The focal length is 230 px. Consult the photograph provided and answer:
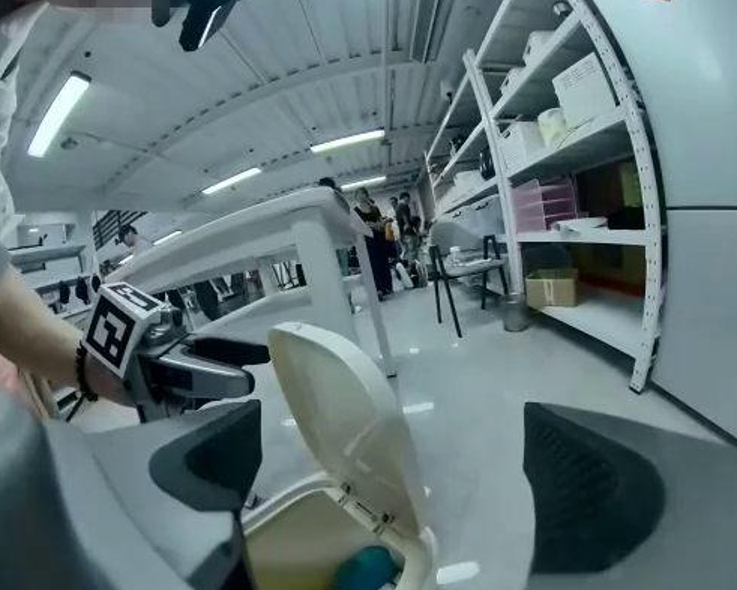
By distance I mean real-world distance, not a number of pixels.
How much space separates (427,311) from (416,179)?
15.149ft

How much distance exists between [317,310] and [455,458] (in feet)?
2.194

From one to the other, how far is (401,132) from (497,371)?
14.746 feet

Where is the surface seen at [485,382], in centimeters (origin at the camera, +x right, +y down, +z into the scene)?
(54.0, 41.2, 94.1)

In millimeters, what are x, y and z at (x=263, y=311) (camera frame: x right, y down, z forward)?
(-288, 45, 600)

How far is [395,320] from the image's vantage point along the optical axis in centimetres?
215.5

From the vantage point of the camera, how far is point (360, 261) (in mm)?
1069

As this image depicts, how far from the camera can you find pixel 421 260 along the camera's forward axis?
11.882 ft

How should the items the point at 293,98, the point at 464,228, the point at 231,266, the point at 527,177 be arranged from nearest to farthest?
the point at 231,266 < the point at 527,177 < the point at 464,228 < the point at 293,98

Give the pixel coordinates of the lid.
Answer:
[339, 404]

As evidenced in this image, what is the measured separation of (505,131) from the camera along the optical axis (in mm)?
1138

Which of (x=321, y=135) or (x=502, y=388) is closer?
(x=502, y=388)

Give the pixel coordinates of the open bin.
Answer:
[416,583]

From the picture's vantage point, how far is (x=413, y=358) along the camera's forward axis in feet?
4.453

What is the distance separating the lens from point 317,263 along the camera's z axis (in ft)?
1.188

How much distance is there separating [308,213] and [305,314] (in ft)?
0.711

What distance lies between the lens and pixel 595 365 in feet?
2.381

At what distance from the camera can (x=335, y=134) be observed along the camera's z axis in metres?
3.615

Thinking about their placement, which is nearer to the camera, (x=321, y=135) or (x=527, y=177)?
(x=527, y=177)
